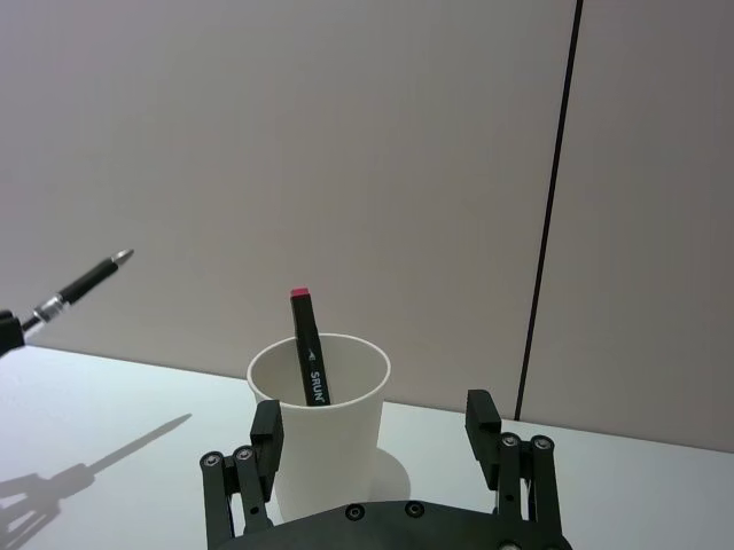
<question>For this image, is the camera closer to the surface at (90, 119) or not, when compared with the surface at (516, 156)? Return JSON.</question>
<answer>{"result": false}</answer>
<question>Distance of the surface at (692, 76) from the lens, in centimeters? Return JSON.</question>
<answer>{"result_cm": 29.3}</answer>
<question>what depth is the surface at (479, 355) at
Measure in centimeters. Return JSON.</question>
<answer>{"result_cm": 41.3}</answer>
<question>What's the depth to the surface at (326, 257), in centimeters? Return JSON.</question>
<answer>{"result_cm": 41.1}</answer>
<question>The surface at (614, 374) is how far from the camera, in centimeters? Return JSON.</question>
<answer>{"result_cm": 38.9}</answer>
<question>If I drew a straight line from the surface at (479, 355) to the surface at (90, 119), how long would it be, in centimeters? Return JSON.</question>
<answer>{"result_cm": 41.9}</answer>
